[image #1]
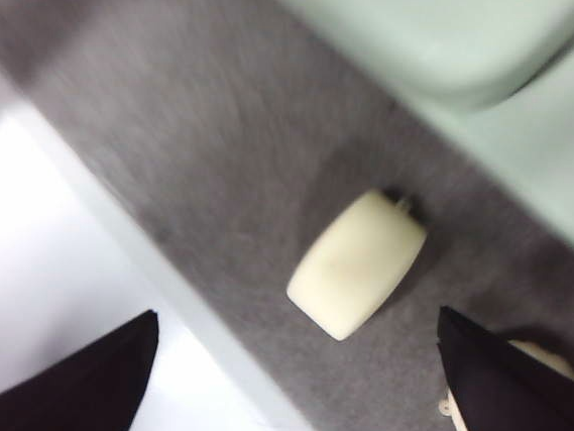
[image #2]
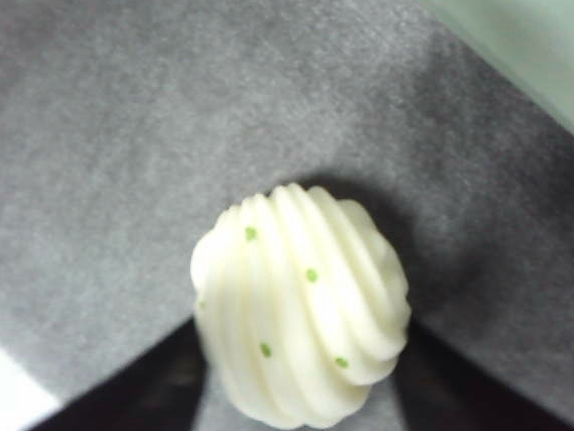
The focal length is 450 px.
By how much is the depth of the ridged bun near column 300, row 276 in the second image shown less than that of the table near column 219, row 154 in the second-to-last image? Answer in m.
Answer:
0.149 metres
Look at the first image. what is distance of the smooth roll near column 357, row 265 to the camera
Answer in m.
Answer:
0.176 metres
